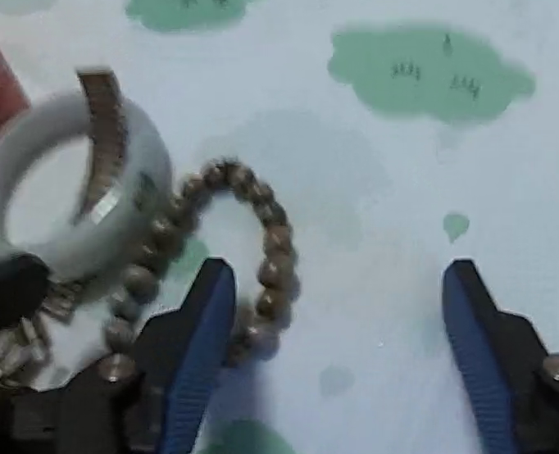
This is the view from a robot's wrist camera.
Input: How far does the camera sit from pixel (368, 433) (centimeters)?
Output: 11.4cm or so.
Input: Would pixel (445, 164) be more than 8.4cm from the camera in this shot?
Output: Yes.
Input: Please tell me the depth of pixel (329, 66) as seen from the camera. In centimeters, please.
Output: Looks like 16.7cm.
Input: In this picture, how far from the camera is pixel (46, 342) (centimeters)?
Output: Roughly 13.7cm.
Input: Tell me the distance between pixel (205, 309) and pixel (46, 342). In centimeters, please.
Output: Looks like 6.5cm.
Input: how far pixel (241, 440) from pixel (222, 406)
In centimeters, please.
Output: Estimated: 1.0cm.
